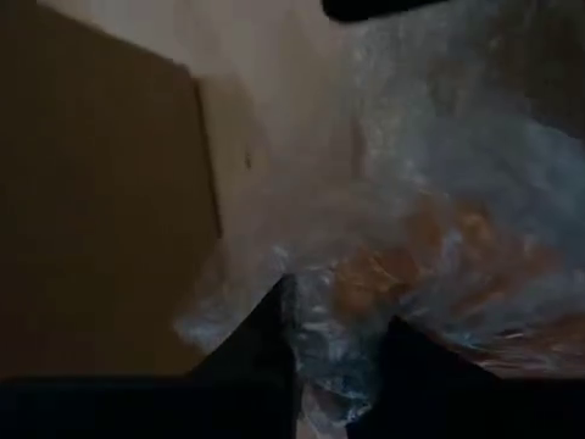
depth check: the surface at (428, 343) vs the surface at (335, 55), which is farther
the surface at (335, 55)
Which one is closer up, the surface at (106, 71) or the surface at (280, 106)?
the surface at (106, 71)
In this photo, does the surface at (206, 165) lie less than 92 millimetres from the point the shot was taken from? Return a boolean.
false
What's the distance between the surface at (106, 71) and the surface at (198, 187)?
66 millimetres
From where this photo was taken, how far away is the surface at (198, 187)?
196 millimetres
I need to know if the surface at (155, 73) is closer than 100 millimetres to the camera. Return a boolean.
false
what is distance between the surface at (428, 343) and the surface at (335, 55)
144 millimetres
